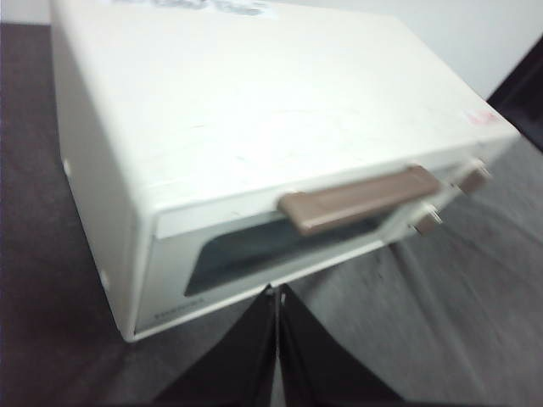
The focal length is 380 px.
How wide do my fingers need to spread to hold the handle? -> Just about 1.0 in.
How far into the scene is the handle, counting from the camera? -> Close to 9.3 in.
